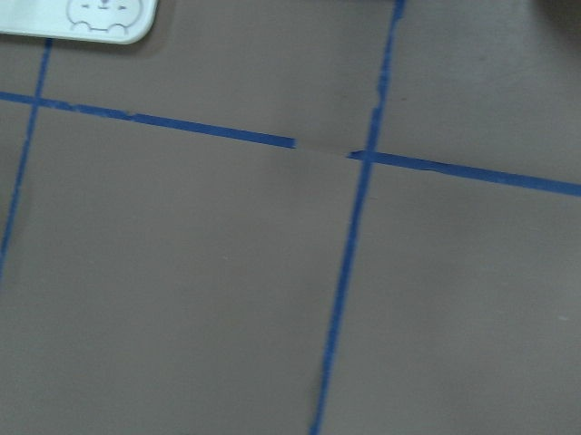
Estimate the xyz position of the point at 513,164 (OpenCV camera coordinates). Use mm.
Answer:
(187, -44, 355)

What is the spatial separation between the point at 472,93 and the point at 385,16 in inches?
4.34

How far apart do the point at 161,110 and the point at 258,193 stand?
146mm

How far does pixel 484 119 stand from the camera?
0.364 meters

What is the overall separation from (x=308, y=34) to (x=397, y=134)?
0.136 meters

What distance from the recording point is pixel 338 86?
15.80 inches

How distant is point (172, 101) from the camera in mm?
448

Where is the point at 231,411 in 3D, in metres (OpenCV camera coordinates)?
(-0.057, 0.188, 0.402)

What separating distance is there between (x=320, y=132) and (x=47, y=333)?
1.215 feet

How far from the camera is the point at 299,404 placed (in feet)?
1.264

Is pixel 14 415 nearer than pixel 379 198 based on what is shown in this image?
No

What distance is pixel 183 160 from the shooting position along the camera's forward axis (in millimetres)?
439

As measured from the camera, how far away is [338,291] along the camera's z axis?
38.5 centimetres

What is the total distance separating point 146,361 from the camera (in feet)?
1.412

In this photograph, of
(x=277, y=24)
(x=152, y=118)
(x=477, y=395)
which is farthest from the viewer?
(x=152, y=118)

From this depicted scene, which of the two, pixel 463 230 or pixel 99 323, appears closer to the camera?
pixel 463 230

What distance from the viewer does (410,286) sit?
0.368 metres

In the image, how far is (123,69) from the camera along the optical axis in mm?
469

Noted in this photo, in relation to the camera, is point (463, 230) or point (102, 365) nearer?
point (463, 230)

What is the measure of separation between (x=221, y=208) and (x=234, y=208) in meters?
0.014

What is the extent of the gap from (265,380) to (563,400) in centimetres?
24.9

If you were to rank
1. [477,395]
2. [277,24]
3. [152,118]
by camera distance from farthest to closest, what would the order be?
[152,118] > [277,24] > [477,395]

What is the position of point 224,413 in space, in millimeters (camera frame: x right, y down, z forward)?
(-64, 191, 404)
